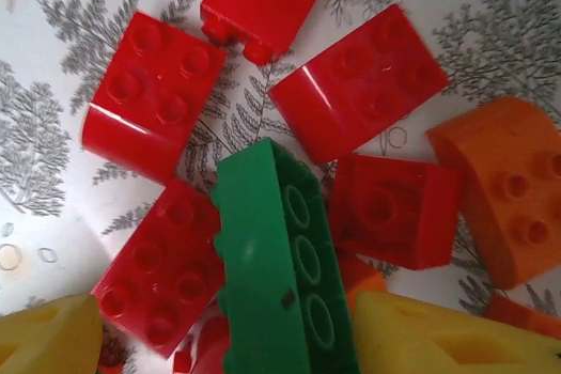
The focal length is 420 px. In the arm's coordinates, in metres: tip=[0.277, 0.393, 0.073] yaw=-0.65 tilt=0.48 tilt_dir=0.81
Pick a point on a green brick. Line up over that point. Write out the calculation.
Green brick: at (278, 294)
Where the gripper would land: (224, 298)
Error right in the image ≈ 0.012 m
Error up in the image ≈ 0.003 m
Image right, in the arm's axes = (cos(yaw), sin(yaw)) = (cos(-0.65), sin(-0.65)) = (0.796, -0.605)
Image up, in the arm's axes = (-sin(yaw), cos(yaw)) = (0.605, 0.796)
Move = error right * image right + error up * image up = 0.012 * (0.796, -0.605) + 0.003 * (0.605, 0.796) = (0.011, -0.005) m
New position = tip + move = (0.277, 0.393) + (0.011, -0.005) = (0.288, 0.388) m
Length of the move = sqrt(0.011^2 + (-0.005)^2) = 0.012 m
Already lined up (within 0.02 m)? 0.012 < 0.02, so yes
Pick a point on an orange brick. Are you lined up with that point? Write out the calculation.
Orange brick: at (502, 187)
Where the gripper would land: (224, 298)
Error right in the image ≈ 0.090 m
Error up in the image ≈ 0.025 m
Image right, in the arm's axes = (cos(yaw), sin(yaw)) = (cos(-0.65), sin(-0.65)) = (0.796, -0.605)
Image up, in the arm's axes = (-sin(yaw), cos(yaw)) = (0.605, 0.796)
Move = error right * image right + error up * image up = 0.090 * (0.796, -0.605) + 0.025 * (0.605, 0.796) = (0.087, -0.035) m
New position = tip + move = (0.277, 0.393) + (0.087, -0.035) = (0.364, 0.358) m
Length of the move = sqrt(0.087^2 + (-0.035)^2) = 0.094 m
Lined up (within 0.02 m)? 0.094 >= 0.02, so no
